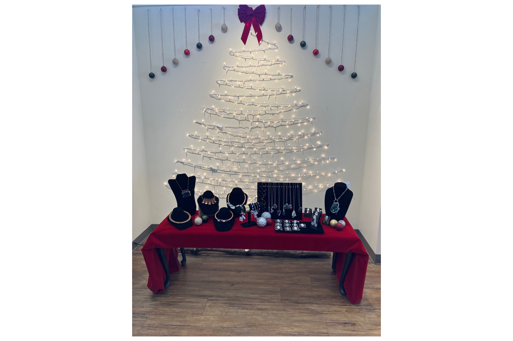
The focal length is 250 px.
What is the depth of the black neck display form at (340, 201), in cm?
234.6
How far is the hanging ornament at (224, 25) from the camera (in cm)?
290.0
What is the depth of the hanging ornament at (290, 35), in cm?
286.3
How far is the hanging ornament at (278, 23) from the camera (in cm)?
285.0
